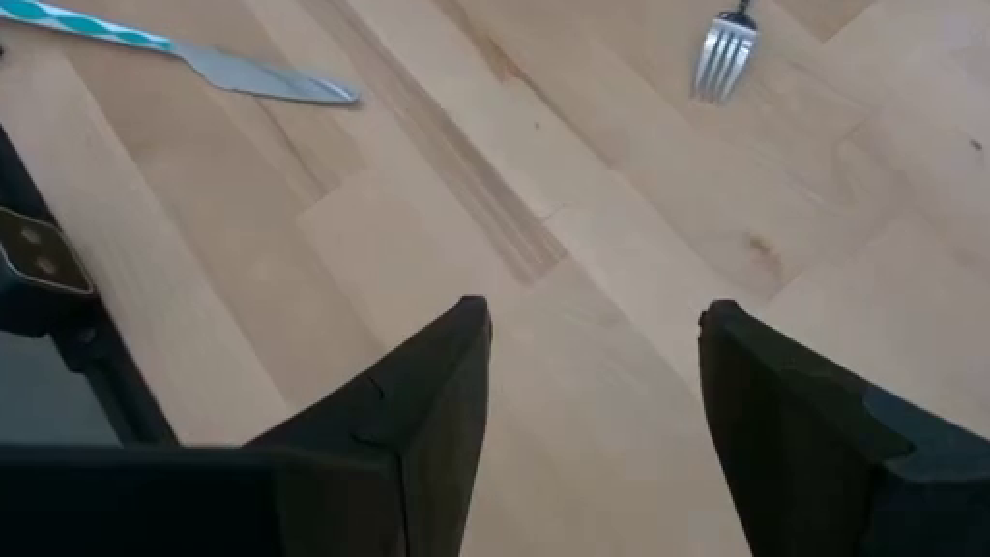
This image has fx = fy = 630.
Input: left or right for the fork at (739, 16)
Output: Right
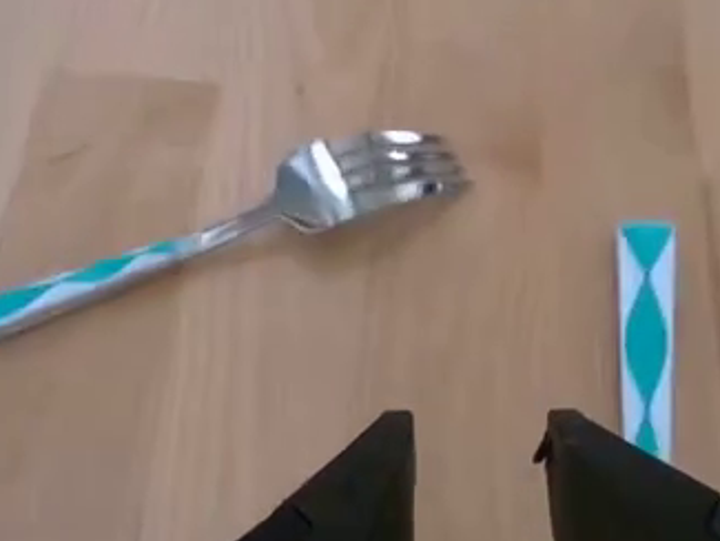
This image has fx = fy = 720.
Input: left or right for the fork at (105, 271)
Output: Left
